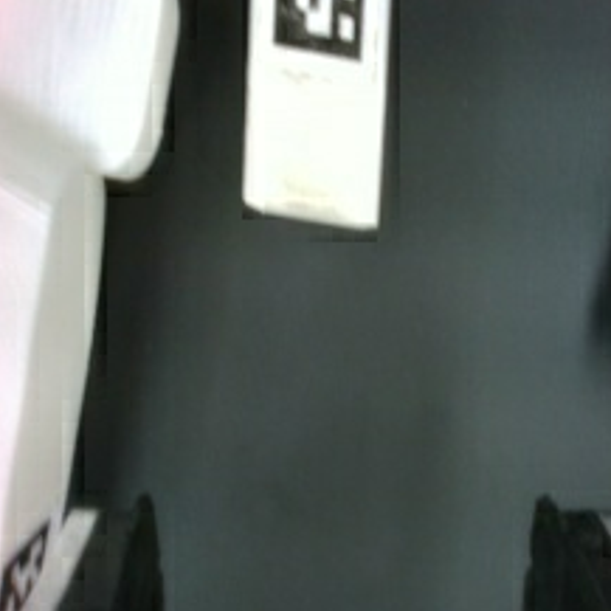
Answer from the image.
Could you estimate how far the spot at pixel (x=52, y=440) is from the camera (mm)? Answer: Roughly 120 millimeters.
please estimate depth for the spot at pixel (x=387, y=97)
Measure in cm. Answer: I'd say 12.7 centimeters.
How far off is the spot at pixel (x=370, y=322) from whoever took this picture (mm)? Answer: About 131 millimeters from the camera.
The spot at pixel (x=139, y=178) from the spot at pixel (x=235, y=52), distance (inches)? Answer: I'd say 1.4 inches.
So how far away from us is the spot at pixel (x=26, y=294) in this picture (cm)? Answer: 10.2 centimeters or so.
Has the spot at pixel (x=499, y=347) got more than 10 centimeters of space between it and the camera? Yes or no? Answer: Yes.
